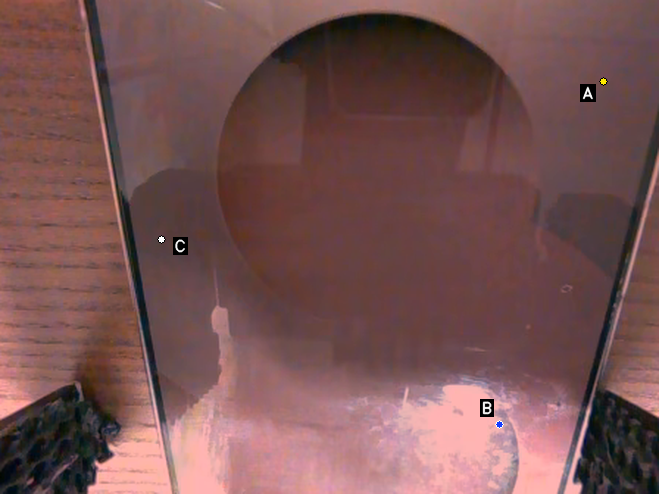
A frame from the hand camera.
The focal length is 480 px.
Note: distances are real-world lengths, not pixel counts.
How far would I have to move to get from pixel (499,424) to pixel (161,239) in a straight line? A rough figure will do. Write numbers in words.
seven centimetres
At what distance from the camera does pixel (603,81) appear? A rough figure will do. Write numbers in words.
seven centimetres
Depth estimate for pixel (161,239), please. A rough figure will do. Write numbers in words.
eight centimetres
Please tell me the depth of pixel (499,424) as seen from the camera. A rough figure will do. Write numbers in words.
nine centimetres
